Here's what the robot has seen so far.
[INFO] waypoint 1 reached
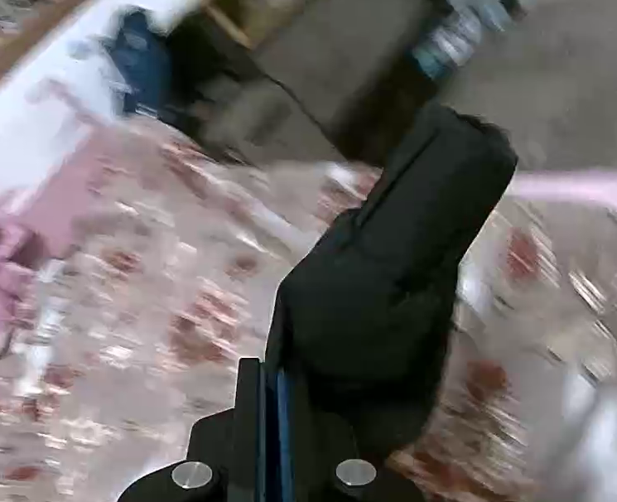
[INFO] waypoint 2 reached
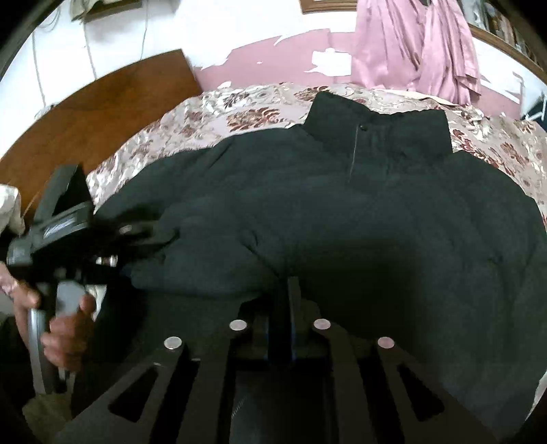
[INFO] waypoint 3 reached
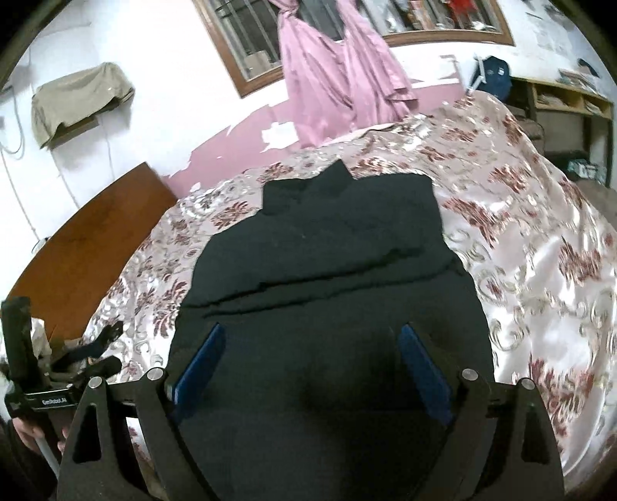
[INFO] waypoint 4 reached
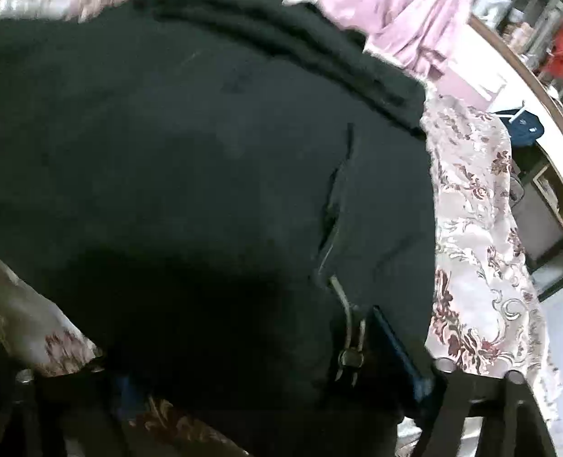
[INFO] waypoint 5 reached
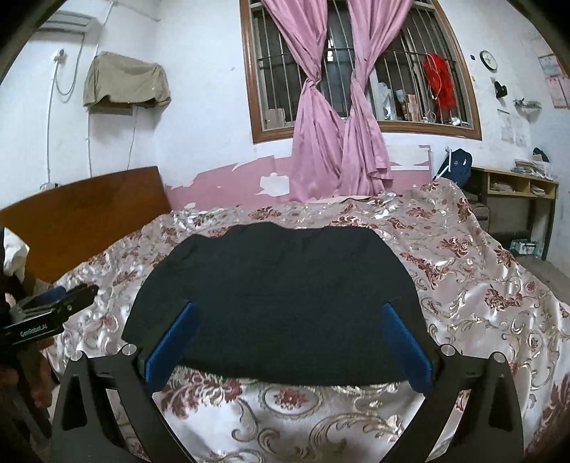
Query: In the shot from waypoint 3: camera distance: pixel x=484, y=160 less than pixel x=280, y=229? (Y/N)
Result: N
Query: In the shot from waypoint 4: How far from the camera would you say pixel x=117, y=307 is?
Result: 3.9 inches
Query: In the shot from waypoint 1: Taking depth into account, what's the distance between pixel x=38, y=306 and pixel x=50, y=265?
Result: 6.9 inches
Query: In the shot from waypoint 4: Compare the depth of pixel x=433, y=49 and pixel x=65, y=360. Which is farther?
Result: pixel x=433, y=49
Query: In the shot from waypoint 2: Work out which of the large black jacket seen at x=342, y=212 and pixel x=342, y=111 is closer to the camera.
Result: the large black jacket seen at x=342, y=212
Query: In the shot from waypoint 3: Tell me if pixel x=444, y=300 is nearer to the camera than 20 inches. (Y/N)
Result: Y
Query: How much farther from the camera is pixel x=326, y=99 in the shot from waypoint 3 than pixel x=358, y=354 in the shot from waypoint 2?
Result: 37.9 inches
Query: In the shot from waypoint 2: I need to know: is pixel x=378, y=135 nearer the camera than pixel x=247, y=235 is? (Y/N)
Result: N
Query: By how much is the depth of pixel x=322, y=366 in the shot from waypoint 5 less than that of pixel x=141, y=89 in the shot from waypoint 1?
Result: 31.6 inches
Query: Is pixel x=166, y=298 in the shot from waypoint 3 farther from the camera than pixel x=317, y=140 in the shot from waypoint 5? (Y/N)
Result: N
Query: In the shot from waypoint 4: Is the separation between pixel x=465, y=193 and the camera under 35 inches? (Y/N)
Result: Y
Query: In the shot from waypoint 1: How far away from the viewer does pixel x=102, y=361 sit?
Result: 24.2 inches
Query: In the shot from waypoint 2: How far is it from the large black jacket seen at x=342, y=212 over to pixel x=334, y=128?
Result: 6.1 inches
